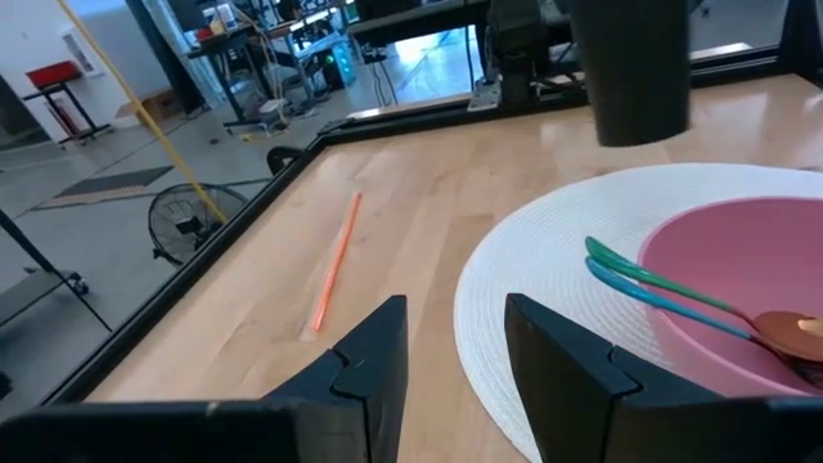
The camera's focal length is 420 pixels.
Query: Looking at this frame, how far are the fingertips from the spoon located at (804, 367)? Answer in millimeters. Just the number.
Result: 232
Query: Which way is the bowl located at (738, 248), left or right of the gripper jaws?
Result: right
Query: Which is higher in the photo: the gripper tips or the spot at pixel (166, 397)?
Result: the gripper tips
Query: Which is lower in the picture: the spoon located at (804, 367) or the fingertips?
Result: the spoon located at (804, 367)
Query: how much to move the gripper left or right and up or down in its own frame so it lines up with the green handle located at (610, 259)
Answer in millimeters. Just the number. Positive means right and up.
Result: (92, -31)
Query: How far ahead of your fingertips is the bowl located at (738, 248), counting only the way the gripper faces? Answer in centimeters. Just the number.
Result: 14.9
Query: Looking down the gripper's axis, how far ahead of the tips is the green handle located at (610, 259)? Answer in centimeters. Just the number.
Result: 10.6
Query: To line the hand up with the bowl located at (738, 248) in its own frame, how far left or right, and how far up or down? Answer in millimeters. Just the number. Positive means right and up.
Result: (196, -42)
